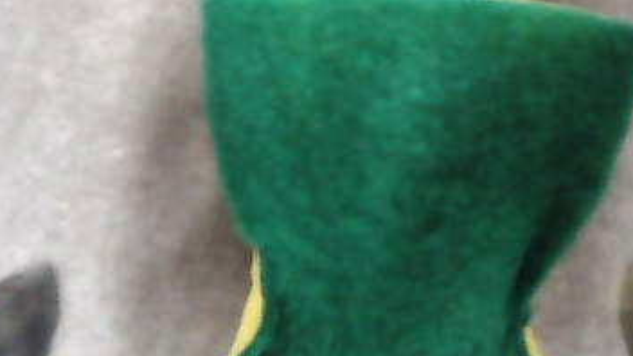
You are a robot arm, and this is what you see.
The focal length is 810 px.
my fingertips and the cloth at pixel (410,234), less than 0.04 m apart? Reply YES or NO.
YES

